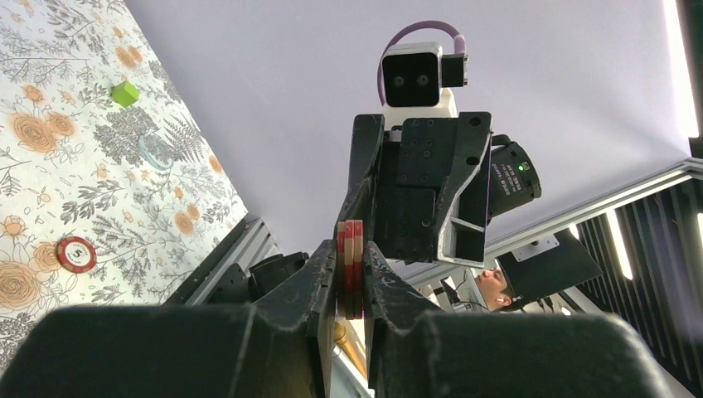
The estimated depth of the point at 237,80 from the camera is 74 cm.
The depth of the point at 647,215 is 277 cm.
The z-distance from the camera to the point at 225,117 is 76 cm.
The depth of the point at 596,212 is 80 cm.
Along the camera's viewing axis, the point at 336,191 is 81 cm out.
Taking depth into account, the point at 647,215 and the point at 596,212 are 265 cm apart.
